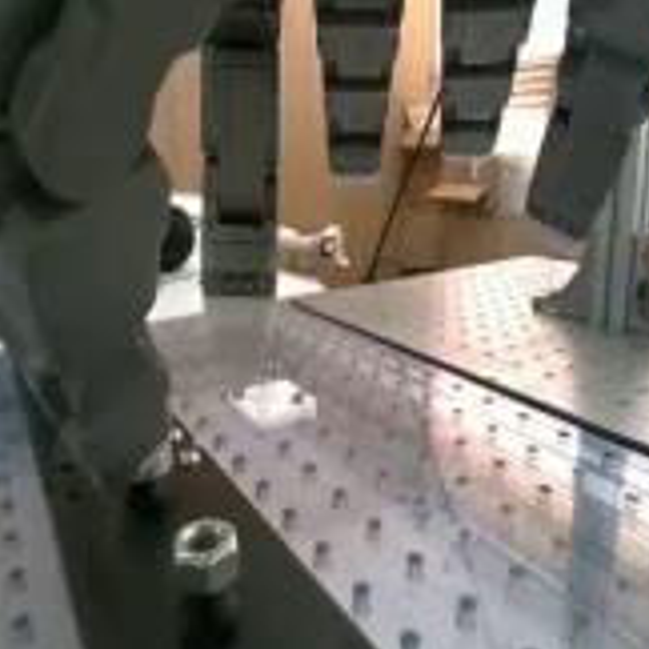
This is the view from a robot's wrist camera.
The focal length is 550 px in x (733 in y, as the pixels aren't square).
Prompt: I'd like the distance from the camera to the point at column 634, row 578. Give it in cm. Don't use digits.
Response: Eighteen centimetres

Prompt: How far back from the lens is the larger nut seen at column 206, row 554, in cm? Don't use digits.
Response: Sixteen centimetres

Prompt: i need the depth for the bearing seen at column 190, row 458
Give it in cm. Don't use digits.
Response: Twenty-five centimetres

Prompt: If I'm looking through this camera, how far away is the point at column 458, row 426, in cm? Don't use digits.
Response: Twenty-nine centimetres

